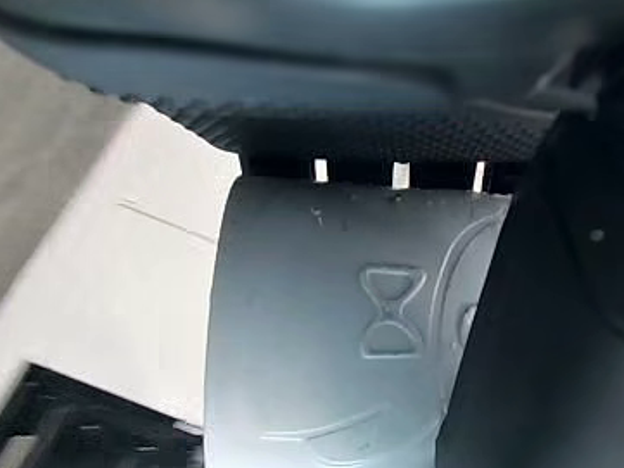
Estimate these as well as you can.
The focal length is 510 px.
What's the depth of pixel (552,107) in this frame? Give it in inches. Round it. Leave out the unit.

2

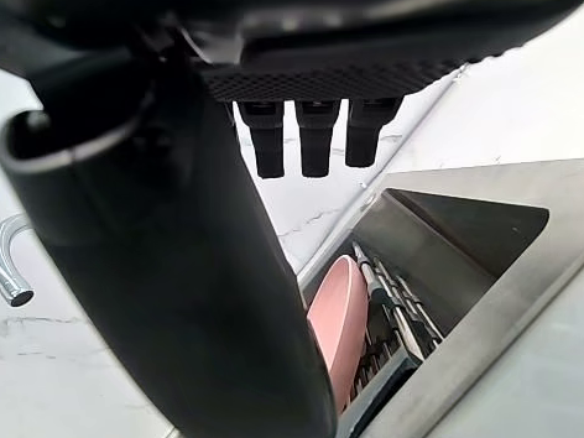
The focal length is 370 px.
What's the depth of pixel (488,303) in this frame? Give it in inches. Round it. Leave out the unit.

5

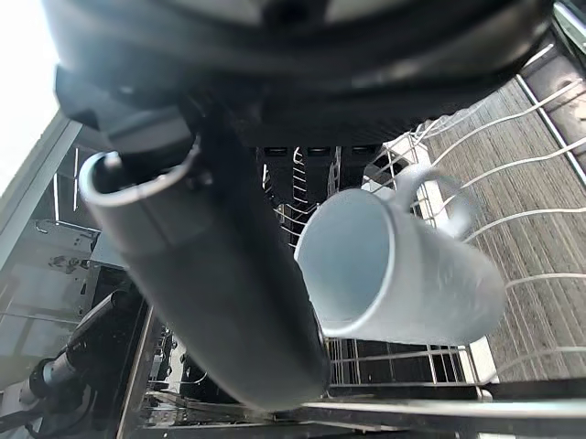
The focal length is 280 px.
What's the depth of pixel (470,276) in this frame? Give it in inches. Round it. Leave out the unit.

5

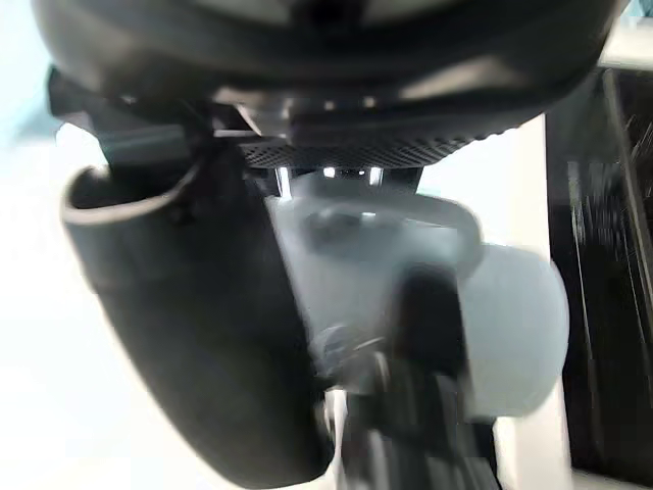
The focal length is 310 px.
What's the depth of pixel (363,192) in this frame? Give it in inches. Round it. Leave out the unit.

4

